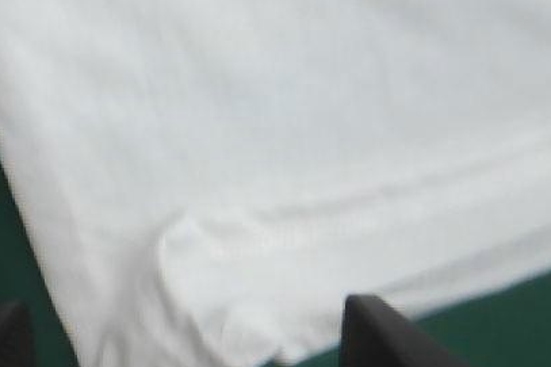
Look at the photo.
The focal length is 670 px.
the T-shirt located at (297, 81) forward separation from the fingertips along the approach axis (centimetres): 12.8
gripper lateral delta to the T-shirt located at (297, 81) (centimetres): right: 3.9
